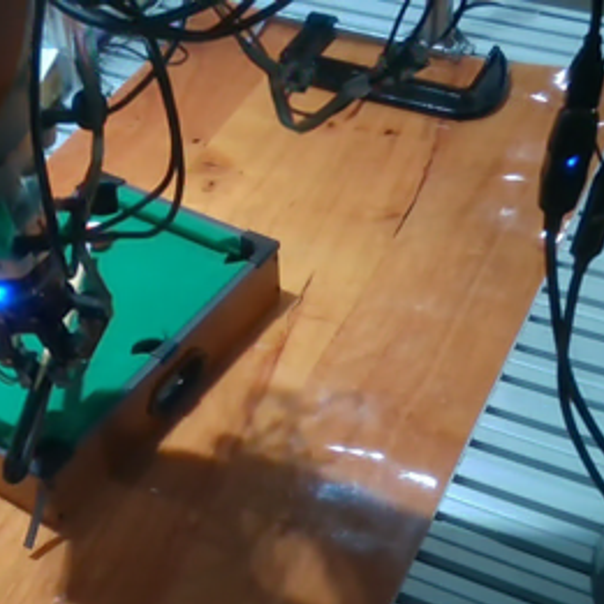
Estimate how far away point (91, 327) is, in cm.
81.2
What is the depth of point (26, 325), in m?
0.813
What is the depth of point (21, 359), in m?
0.861
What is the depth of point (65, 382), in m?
0.880
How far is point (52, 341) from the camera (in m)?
0.820
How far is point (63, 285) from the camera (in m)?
0.783
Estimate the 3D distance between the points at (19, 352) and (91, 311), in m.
0.087
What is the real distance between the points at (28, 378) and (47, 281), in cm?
14.6
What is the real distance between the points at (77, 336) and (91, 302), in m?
0.051
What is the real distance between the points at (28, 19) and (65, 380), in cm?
35.2
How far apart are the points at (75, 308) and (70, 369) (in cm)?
7.9
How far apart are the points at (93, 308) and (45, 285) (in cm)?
5.7
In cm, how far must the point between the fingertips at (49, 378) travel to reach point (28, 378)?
2.0
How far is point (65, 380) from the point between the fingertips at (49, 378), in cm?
2.3
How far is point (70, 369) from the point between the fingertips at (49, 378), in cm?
3.3
